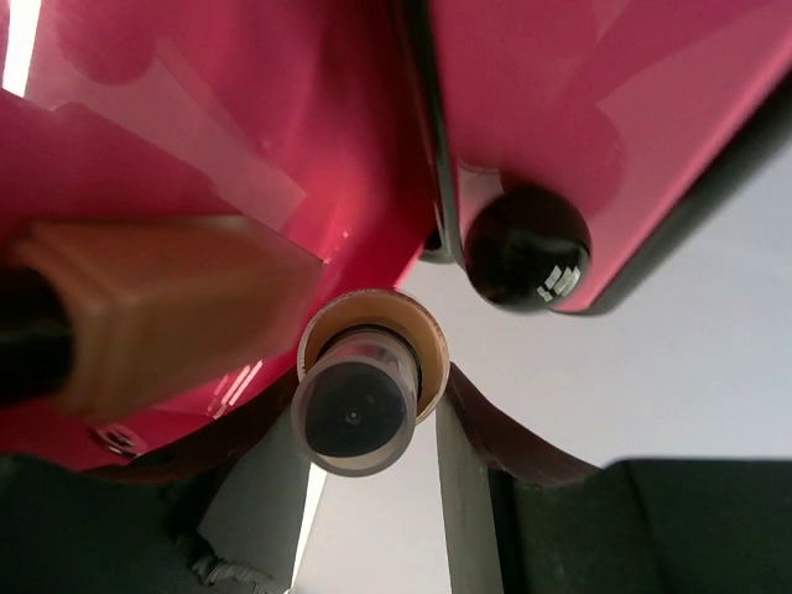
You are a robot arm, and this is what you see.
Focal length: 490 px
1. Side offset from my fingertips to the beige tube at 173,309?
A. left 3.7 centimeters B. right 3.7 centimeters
A
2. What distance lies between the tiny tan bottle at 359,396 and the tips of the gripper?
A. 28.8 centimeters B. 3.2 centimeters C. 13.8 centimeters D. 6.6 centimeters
D
